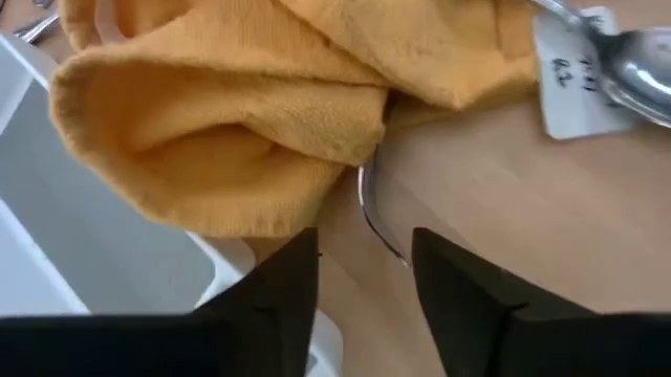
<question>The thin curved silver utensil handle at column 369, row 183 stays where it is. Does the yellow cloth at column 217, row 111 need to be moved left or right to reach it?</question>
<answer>Right</answer>
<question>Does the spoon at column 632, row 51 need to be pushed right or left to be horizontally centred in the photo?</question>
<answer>Left</answer>
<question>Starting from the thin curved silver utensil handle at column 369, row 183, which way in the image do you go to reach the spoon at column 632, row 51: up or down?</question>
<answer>Up</answer>
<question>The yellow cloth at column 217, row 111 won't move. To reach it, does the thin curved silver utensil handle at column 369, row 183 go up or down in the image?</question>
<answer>Up</answer>
